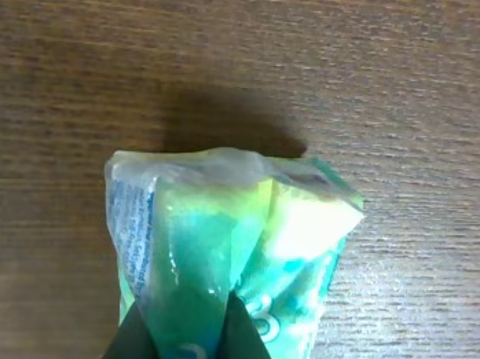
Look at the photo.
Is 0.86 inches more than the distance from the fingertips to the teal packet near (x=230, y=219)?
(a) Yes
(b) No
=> b
